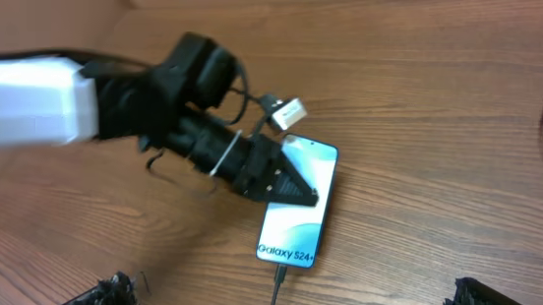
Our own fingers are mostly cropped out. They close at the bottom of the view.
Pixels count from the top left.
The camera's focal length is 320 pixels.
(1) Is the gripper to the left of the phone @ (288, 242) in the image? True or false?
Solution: false
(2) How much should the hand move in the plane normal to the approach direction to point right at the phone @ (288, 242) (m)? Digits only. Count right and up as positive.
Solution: -0.016, -0.168
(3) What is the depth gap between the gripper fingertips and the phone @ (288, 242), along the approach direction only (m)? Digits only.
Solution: 0.253
